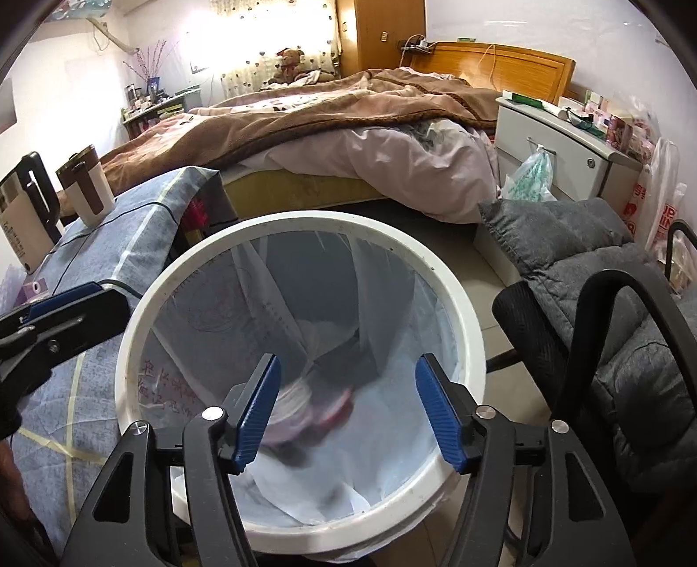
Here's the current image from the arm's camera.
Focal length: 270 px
Prompt: Am I right that the spot at (x=412, y=216) is closer to the camera than the white bin @ (x=141, y=331), or not? Reply YES or NO.
Response: NO

Prompt: How far into the scene is the spot at (x=171, y=166), counting from the camera? Give it in mm. Roughly is fine. Just the number.
Response: 582

Prompt: Please identify which of the spot at (x=406, y=520) and the spot at (x=141, y=219) is nearest the camera.
Response: spot at (x=406, y=520)

Prompt: the depth at the spot at (x=231, y=500)? Give it in mm. Roughly is fine. Just the number.
Response: 44

Prompt: What's the camera depth reading for the spot at (x=544, y=131)? Give it in mm. Roughly is fine. Just the number.
Response: 453

Prompt: Checking: how far is the spot at (x=184, y=435) from my camera right now? Give it in mm. Roughly is fine. Just the number.
Response: 58

